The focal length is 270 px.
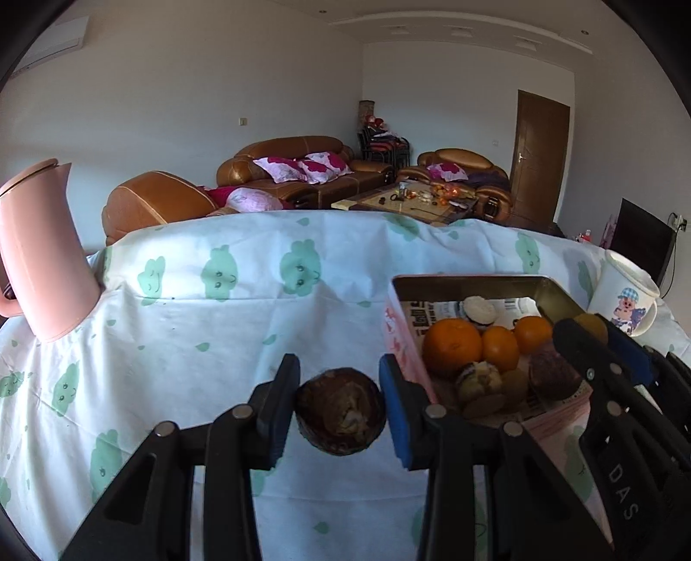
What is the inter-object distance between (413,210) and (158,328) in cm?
161.2

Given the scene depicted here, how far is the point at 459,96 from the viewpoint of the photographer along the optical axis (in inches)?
113.69

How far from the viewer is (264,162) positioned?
7.102 feet

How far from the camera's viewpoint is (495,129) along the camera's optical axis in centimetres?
289.1

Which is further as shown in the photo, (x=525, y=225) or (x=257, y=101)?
(x=525, y=225)

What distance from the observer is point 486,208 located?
2704mm

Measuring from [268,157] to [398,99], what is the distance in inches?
108.30

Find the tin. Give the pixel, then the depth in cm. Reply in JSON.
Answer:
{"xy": [467, 283], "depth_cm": 22.8}

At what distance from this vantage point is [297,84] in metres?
2.510

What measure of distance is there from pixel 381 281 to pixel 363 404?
0.610 ft

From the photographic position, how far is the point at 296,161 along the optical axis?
7.787ft

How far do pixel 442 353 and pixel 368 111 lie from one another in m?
4.750

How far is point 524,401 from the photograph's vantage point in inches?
6.08

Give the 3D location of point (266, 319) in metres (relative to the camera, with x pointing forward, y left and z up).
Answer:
(0.237, 0.065, -0.023)

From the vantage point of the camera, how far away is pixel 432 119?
330.1 cm

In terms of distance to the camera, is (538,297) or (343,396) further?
(538,297)

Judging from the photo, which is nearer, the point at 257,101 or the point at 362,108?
the point at 257,101

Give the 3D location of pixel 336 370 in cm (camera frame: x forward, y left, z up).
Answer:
(10.7, 0.0, -3.2)
